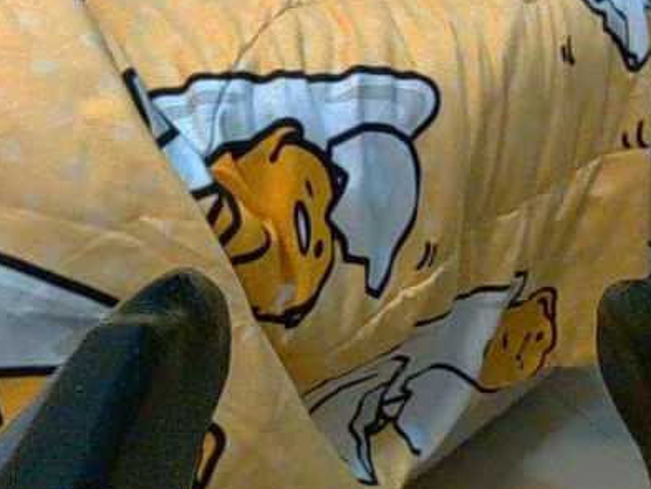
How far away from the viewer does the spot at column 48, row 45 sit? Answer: About 32.7 cm.
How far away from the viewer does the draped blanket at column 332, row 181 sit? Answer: About 41.9 cm.
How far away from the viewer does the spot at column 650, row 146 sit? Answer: About 59.7 cm.
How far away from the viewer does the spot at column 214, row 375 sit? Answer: About 10.3 cm.
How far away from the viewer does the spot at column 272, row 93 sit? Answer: About 40.1 cm.
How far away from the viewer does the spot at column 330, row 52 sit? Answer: About 42.8 cm.
